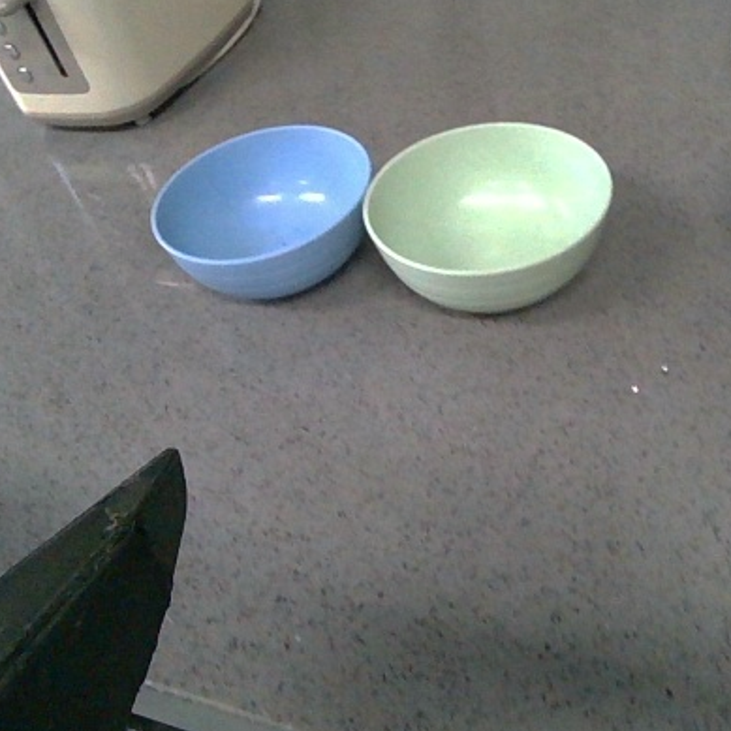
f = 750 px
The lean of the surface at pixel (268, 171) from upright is 35 deg.
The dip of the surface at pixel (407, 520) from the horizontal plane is 0 deg.
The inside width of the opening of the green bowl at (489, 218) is 129 millimetres.
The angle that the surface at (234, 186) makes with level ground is 55 deg.
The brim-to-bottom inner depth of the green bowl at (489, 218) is 54 millimetres.
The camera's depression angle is 47 deg.
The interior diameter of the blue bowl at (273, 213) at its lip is 129 millimetres.
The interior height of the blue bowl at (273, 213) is 50 millimetres.
